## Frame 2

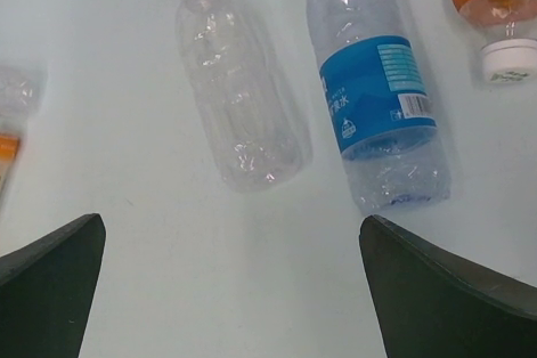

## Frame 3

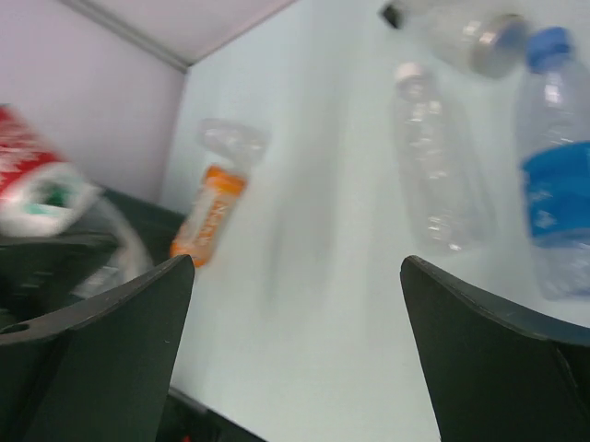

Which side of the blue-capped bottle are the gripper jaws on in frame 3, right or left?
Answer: Left
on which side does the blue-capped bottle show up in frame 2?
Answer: Right
